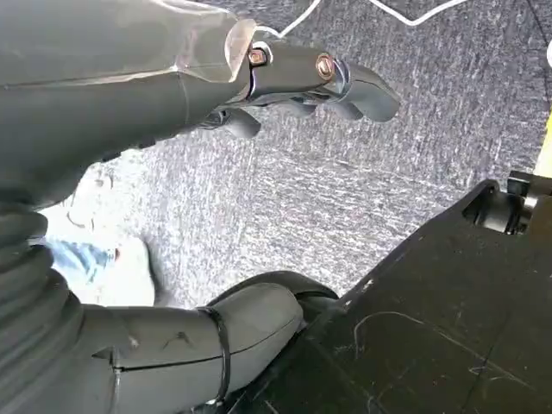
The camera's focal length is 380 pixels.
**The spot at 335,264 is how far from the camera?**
64cm

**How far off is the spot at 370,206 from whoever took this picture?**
60cm

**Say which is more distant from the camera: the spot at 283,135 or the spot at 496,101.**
The spot at 283,135

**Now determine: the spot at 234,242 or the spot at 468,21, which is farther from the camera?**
The spot at 234,242

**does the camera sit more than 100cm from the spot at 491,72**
No

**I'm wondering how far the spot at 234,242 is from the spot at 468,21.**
59cm

